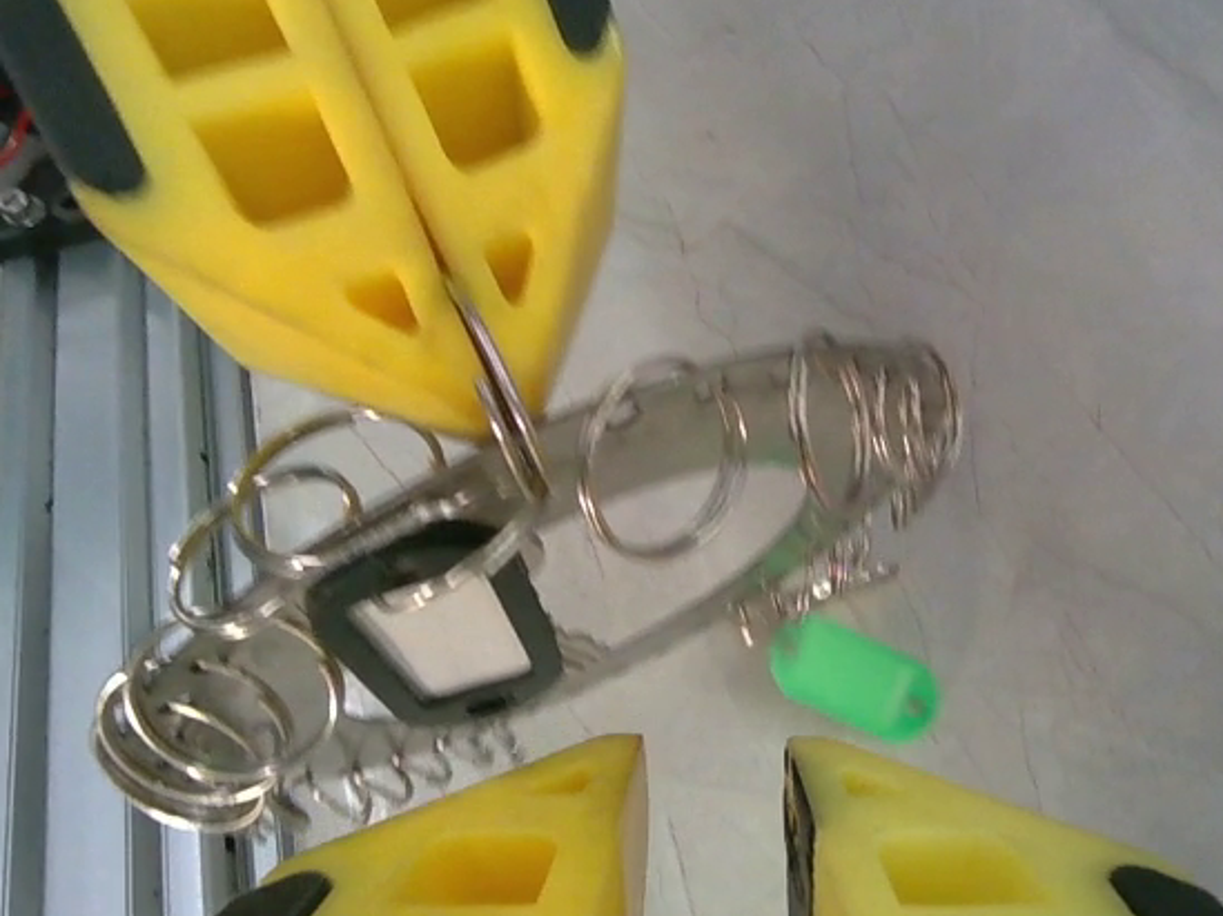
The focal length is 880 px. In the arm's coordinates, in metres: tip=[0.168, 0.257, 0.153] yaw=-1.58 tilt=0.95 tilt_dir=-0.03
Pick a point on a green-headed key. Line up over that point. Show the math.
Green-headed key: at (852, 678)
Spot straight below the gripper: (700, 859)
Error right in the image ≈ 0.038 m
Error up in the image ≈ 0.039 m
Image right, in the arm's axes = (cos(yaw), sin(yaw)) = (cos(-1.58), sin(-1.58)) = (-0.009, -1.000)
Image up, in the arm's axes = (-sin(yaw), cos(yaw)) = (1.000, -0.009)
Move = error right · image right + error up · image up = 0.038 · (-0.009, -1.000) + 0.039 · (1.000, -0.009) = (0.039, -0.038) m
Target = tip + move = (0.168, 0.257) + (0.039, -0.038) = (0.207, 0.219) m
Distance to move = √(0.039² + (-0.038)²) = 0.054 m
Lined up before the move (within 0.02 m)? 0.054 ≥ 0.02, so no
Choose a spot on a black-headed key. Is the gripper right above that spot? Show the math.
Black-headed key: at (435, 629)
Spot straight below the gripper: (700, 859)
Error right in the image ≈ -0.033 m
Error up in the image ≈ 0.019 m
Image right, in the arm's axes = (cos(yaw), sin(yaw)) = (cos(-1.58), sin(-1.58)) = (-0.009, -1.000)
Image up, in the arm's axes = (-sin(yaw), cos(yaw)) = (1.000, -0.009)
Move = error right · image right + error up · image up = -0.033 · (-0.009, -1.000) + 0.019 · (1.000, -0.009) = (0.019, 0.033) m
Target = tip + move = (0.168, 0.257) + (0.019, 0.033) = (0.187, 0.290) m
Distance to move = √(0.019² + 0.033²) = 0.038 m
Lined up (within 0.02 m)? 0.038 ≥ 0.02, so no
